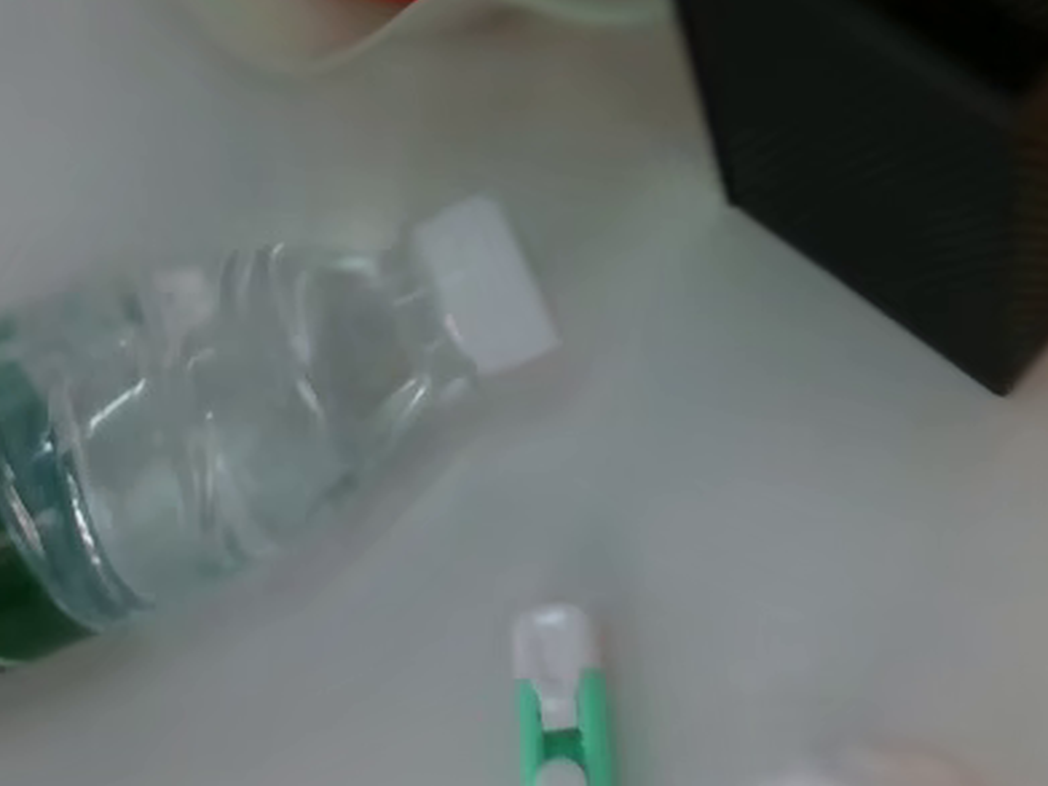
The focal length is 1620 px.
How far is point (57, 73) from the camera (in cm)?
38.7
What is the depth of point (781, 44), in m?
0.254
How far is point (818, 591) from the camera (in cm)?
29.9
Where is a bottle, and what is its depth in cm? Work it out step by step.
Position in the image: (44, 478)
Opposite edges: (70, 291), (195, 591)
Size in pixels = √((195 - 70)² + (591 - 291)²) = 325 px
Actual size ≈ 5.9 cm
Distance = focal length × actual size / size in pixels = 1620 × 5.9 / 325 = 29.4 cm
